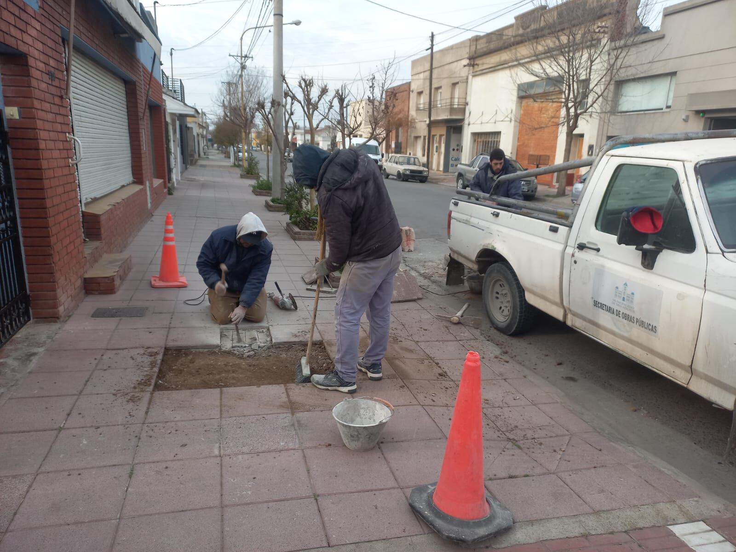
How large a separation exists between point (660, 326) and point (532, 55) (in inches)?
977

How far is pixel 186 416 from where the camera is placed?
3.52 meters

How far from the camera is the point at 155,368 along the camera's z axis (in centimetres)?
419

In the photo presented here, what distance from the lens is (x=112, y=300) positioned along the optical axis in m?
5.83

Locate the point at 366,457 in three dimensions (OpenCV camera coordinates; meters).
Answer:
(-0.01, 1.10, 3.19)

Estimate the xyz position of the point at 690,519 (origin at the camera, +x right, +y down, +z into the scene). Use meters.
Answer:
(1.71, 1.29, 2.80)

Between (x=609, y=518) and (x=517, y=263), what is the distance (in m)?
2.76

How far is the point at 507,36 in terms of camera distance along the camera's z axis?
28812 millimetres

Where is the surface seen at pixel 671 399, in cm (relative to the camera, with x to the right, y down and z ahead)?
(247, 100, 429)

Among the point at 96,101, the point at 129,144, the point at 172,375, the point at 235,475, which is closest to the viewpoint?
the point at 235,475

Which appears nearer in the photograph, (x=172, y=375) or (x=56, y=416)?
(x=56, y=416)

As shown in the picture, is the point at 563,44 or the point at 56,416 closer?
the point at 56,416

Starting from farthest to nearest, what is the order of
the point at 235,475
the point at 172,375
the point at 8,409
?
the point at 172,375 → the point at 8,409 → the point at 235,475

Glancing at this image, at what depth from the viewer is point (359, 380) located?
4.26 meters

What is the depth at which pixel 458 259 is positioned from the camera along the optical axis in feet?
21.6

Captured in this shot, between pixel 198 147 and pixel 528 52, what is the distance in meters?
39.8

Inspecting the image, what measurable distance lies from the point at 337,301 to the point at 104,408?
1734 mm

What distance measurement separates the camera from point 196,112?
2114 centimetres

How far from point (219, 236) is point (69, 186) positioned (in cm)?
189

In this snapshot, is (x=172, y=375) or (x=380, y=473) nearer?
(x=380, y=473)

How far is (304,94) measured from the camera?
13.4 m

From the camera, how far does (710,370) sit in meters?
3.16

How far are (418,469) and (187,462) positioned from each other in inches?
52.6
